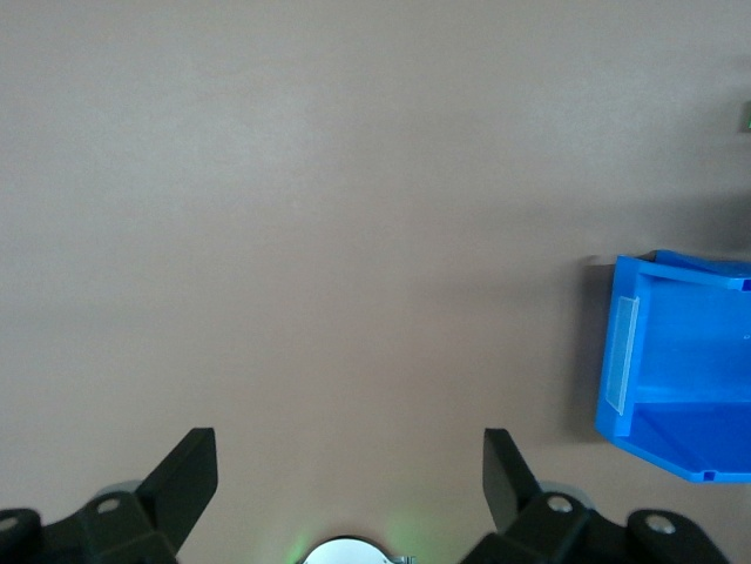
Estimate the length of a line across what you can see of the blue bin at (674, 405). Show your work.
True size ≈ 26.5 cm
Opposite edges: (673, 253), (673, 472)
Size in pixels = 472 - 253 = 219 px
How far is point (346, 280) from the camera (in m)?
0.604
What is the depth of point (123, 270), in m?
0.607
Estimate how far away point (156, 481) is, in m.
0.117
